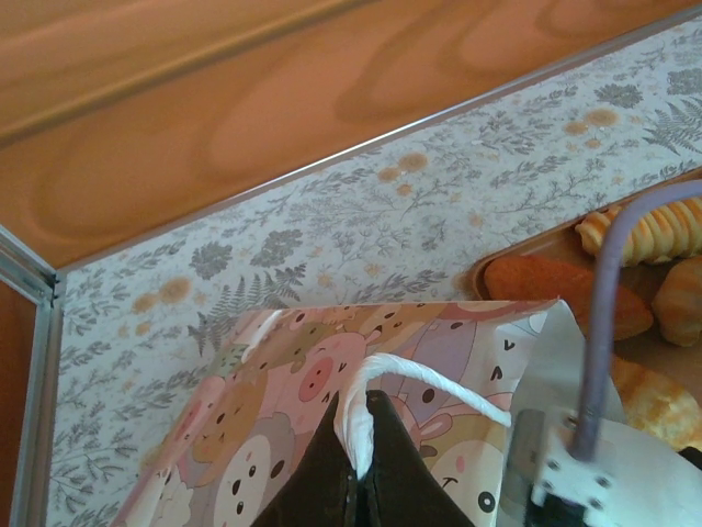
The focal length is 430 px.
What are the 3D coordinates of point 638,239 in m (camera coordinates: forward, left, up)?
(0.404, -0.274, 0.022)

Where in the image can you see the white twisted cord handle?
(439,387)

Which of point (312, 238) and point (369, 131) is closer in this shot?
point (312, 238)

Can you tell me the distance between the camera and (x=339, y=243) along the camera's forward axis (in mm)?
530

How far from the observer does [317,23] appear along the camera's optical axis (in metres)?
0.53

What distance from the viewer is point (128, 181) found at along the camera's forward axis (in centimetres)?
57.7

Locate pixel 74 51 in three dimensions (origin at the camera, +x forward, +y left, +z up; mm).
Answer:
(454, 298, 227)

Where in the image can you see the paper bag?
[286,396]

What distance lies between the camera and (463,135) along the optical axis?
608 millimetres

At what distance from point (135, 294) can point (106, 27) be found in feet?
1.00

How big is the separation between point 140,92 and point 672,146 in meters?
0.65

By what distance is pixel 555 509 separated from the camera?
0.15 metres

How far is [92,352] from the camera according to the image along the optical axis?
499 millimetres

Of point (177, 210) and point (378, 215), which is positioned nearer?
point (378, 215)

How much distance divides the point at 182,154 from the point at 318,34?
0.784ft

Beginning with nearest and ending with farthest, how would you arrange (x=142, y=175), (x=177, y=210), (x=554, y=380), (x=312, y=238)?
(x=554, y=380) → (x=312, y=238) → (x=142, y=175) → (x=177, y=210)

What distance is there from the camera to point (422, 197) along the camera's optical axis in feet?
1.80

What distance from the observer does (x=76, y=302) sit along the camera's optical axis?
55.4 centimetres

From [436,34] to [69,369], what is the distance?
63.6cm
